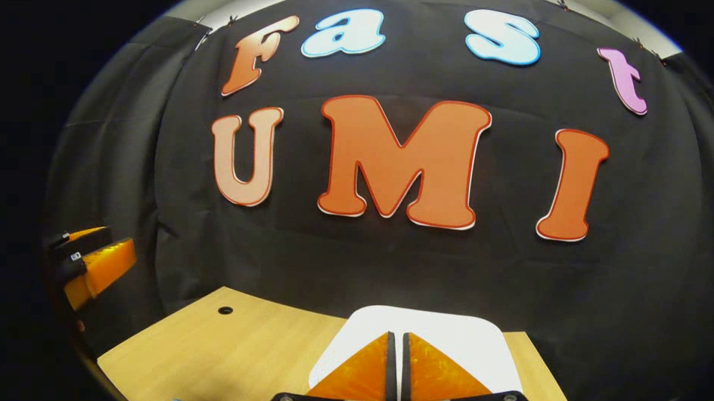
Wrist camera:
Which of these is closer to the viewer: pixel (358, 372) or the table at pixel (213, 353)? pixel (358, 372)
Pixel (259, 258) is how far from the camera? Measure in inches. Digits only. 27.1
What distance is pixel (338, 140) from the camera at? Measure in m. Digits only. 0.537
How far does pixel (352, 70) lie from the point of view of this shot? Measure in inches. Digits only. 20.3
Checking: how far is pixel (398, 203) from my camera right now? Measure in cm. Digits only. 51.6
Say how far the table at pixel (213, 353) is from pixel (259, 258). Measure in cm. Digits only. 35.9
